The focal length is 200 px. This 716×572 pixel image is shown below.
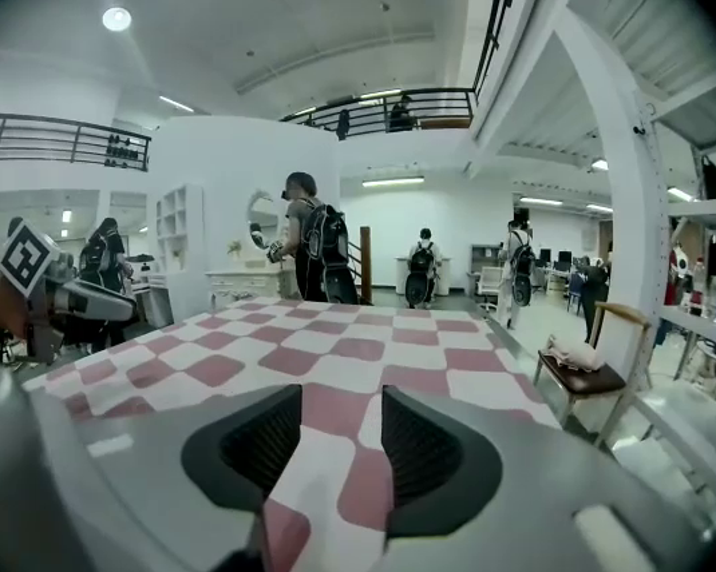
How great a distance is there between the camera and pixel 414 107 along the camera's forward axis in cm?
288.3

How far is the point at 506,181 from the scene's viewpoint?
137.33 inches

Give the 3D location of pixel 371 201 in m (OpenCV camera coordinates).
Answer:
(0.313, -1.884, 4.312)

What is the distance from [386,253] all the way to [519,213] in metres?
3.64

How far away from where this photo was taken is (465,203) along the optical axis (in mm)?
3801

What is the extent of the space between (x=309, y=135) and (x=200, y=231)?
187.0 cm

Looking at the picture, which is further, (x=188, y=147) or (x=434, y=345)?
(x=188, y=147)

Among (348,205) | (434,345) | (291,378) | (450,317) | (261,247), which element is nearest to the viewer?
(291,378)

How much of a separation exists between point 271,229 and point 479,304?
12.181 ft

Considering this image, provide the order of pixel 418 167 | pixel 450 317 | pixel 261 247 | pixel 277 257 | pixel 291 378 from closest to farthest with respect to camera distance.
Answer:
pixel 291 378 → pixel 450 317 → pixel 277 257 → pixel 261 247 → pixel 418 167

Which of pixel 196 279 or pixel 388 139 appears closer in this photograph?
pixel 196 279

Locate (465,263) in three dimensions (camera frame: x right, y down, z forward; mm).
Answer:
(2225, -461, 3979)

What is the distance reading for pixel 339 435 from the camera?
0.16 m

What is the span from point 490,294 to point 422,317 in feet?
12.58

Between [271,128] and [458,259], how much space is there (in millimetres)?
3924

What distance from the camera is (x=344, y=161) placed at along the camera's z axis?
338.4cm

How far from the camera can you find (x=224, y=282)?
1696 mm

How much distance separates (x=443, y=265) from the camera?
3.71m

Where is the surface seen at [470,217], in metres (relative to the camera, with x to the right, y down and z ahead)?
(2.318, -1.409, 3.814)

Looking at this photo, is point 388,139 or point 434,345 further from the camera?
point 388,139

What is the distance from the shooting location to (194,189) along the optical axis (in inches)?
79.54

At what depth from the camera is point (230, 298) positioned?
71.77 inches

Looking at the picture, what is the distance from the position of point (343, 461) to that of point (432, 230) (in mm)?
4433
